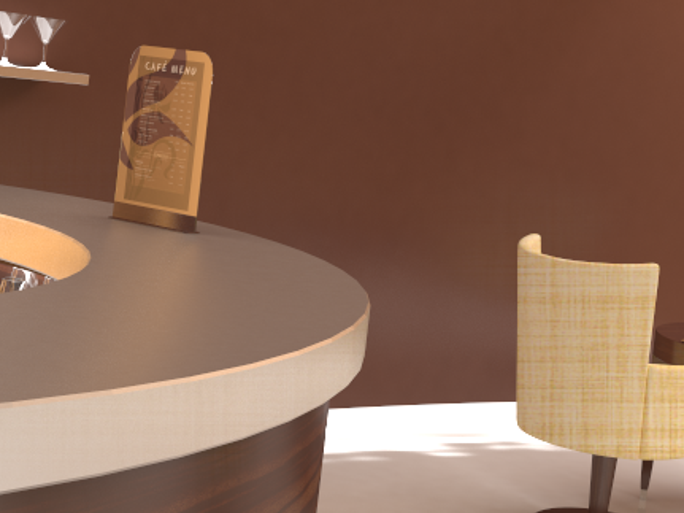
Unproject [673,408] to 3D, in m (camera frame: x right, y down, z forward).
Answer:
(1.12, 0.51, 4.71)

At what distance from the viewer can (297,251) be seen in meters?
3.14

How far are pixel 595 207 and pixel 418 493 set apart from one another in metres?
1.97

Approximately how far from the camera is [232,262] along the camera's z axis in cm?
284

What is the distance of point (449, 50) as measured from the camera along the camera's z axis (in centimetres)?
614

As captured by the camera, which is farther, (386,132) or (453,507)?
(386,132)

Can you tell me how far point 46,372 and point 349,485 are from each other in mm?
3732

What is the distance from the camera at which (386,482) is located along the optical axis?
5443mm

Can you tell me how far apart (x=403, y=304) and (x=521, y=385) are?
4.40 feet

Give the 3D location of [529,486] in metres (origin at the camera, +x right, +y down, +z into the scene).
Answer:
(0.74, 0.90, 5.57)

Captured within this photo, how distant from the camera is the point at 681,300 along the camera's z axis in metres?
6.99

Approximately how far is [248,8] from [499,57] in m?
1.31

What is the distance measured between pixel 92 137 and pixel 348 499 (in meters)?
1.60

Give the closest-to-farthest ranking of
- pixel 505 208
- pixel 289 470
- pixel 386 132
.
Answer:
pixel 289 470 < pixel 386 132 < pixel 505 208

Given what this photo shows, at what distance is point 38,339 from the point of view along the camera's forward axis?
1.90 metres

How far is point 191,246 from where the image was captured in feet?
9.92

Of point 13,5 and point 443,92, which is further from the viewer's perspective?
point 443,92

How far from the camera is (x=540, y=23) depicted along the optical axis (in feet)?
20.9

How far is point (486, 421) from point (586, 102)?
5.15ft

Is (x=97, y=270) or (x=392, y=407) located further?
(x=392, y=407)

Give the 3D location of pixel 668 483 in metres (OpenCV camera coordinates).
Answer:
(1.36, 0.94, 5.83)

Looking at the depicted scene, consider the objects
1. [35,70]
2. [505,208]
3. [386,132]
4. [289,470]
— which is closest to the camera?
[289,470]

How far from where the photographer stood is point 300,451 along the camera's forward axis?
2245 mm
